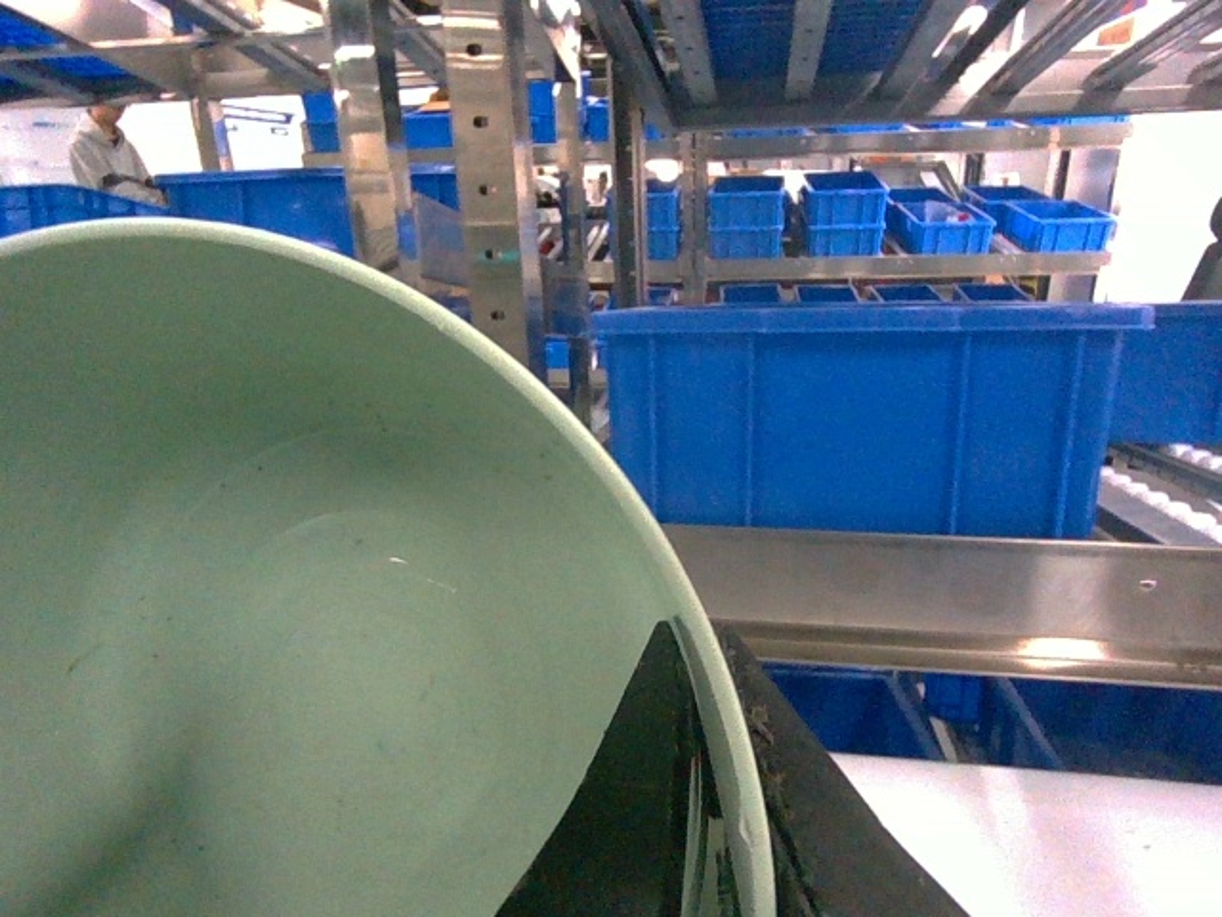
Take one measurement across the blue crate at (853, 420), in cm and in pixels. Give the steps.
Physical size ≈ 32.4 cm
Opposite edges: (611, 420), (1108, 420)
Apparent size = 1108 − 611 = 497 px
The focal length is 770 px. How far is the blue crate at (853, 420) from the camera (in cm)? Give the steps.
Distance = focal length × physical size / apparent size = 770 × 32.4 / 497 = 50.2 cm
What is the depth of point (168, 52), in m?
1.163
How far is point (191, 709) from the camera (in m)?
0.117
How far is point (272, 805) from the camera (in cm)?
11.5
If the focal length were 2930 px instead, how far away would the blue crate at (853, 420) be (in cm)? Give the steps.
Distance = focal length × physical size / apparent size = 2930 × 32.4 / 497 = 191.0 cm
